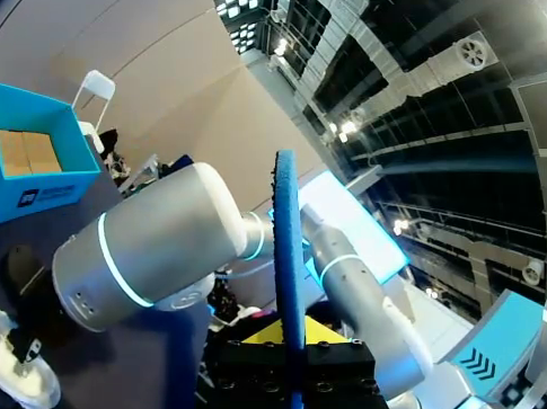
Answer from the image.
Q1. Please report the distance between the lens and the spot at column 289, row 45. (in m)
A1. From the lens, the spot at column 289, row 45 is about 6.85 m away.

Q2. What depth does the camera see the spot at column 349, row 172 at? (in m)
A2. The photo places the spot at column 349, row 172 at a depth of 8.99 m.

Q3. If you stretched a string from the spot at column 301, row 39 straight to the spot at column 363, row 148, how long would it be? (in m)
A3. The spot at column 301, row 39 and the spot at column 363, row 148 are 4.30 m apart.

Q4. How big is the depth gap between the spot at column 301, row 39 and the spot at column 431, row 309? (in m)
A4. The depth offset of the spot at column 301, row 39 relative to the spot at column 431, row 309 is 3.70 m.

Q5. is the spot at column 151, row 47 nearer to camera compared to the spot at column 363, row 148
Reply YES or NO.
A5. YES

Q6. Any idea how far the spot at column 405, row 245 is from the spot at column 349, row 172? (in m)
A6. In the real scene, the spot at column 405, row 245 and the spot at column 349, row 172 are separated by 3.62 m, point to point.

Q7. The spot at column 151, row 47 and the spot at column 289, row 45: distance? (in m)
A7. The real-world distance between the spot at column 151, row 47 and the spot at column 289, row 45 is approximately 6.70 m.

Q8. Depth to the spot at column 405, row 245, please. (in m)
A8. In camera coordinates, the spot at column 405, row 245 has a depth of 8.14 m.

